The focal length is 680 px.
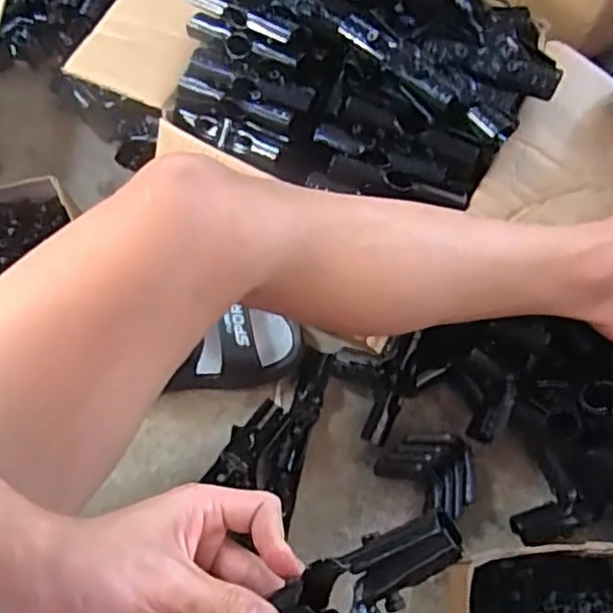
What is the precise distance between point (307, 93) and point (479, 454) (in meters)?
0.392

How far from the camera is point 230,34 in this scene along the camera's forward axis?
67.3cm

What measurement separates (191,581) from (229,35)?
533 mm

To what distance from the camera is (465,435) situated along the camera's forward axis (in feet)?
2.234

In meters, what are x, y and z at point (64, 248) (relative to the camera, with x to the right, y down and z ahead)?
(-0.175, -0.042, 0.481)

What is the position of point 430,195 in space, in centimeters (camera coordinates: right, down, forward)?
(11.5, -10.4, 63.7)

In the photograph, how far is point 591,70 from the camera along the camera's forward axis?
2.399 ft

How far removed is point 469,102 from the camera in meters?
0.632

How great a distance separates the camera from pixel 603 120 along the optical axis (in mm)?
714

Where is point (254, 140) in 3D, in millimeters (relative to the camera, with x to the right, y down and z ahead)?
(-53, -165, 671)

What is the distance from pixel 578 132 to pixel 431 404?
316mm

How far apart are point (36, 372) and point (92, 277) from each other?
75mm

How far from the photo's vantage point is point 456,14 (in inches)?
27.92

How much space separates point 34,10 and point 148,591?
831mm

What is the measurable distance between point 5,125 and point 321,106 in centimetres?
46.3

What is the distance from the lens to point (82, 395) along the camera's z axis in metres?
0.461

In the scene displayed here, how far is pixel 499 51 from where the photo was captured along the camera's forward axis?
2.251 feet

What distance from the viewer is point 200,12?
0.690 meters
